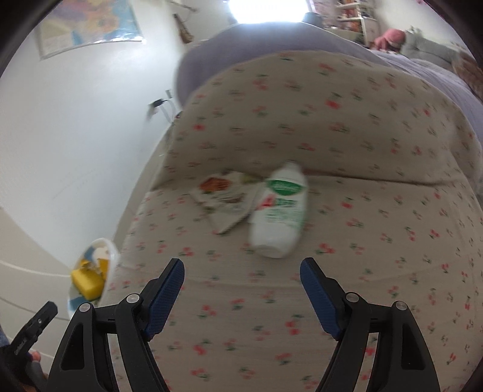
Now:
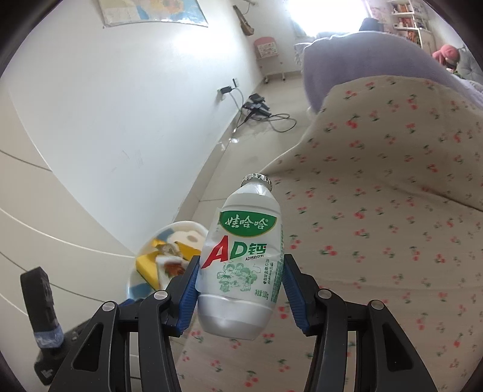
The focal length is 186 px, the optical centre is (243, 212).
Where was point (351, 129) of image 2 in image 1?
[200, 132]
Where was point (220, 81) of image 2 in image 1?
[152, 95]
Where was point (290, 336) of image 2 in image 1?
hidden
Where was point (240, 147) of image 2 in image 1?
hidden
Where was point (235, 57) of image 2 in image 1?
[170, 67]
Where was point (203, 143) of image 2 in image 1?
[136, 160]
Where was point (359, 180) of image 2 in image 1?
[229, 178]
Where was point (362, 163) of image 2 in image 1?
[226, 161]
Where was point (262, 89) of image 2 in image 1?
hidden
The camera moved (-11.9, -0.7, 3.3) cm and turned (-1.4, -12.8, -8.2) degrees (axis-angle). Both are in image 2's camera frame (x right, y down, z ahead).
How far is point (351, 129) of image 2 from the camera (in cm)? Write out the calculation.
Same point in image 1: (200, 132)
Lens distortion: too large to triangulate
Depth by eye ≈ 17.6 cm
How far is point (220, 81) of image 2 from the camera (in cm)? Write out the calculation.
Same point in image 1: (152, 95)
Lens distortion: too large to triangulate
Depth by eye ≈ 108.1 cm
